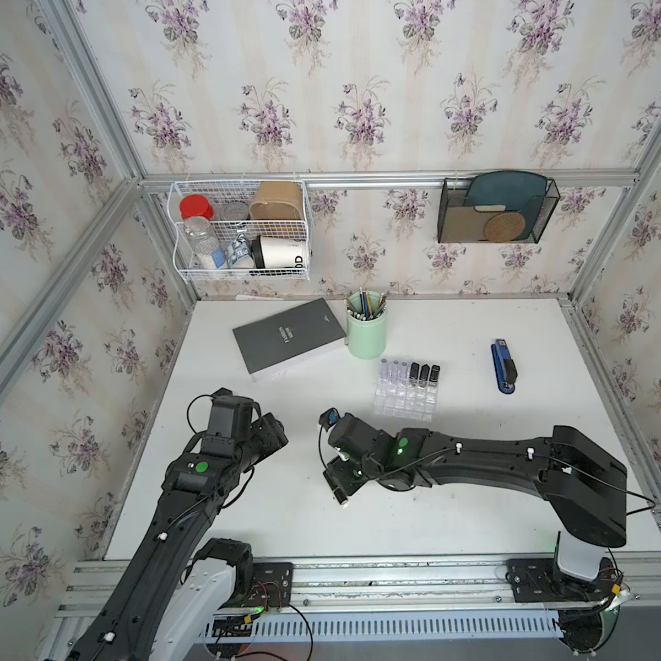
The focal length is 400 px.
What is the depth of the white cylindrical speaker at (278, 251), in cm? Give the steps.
Edges: (250, 251), (306, 251)
True size: about 12.6 cm
Size in pixels = 306 - 250 = 56 px
Distance = focal length * true size / size in pixels = 400 * 12.6 / 56 = 90.0 cm
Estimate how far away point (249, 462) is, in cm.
64.9
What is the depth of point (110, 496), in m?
0.872
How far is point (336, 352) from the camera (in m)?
1.088
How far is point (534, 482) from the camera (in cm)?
46.6
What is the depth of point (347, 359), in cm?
109.4
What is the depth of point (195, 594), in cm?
56.4
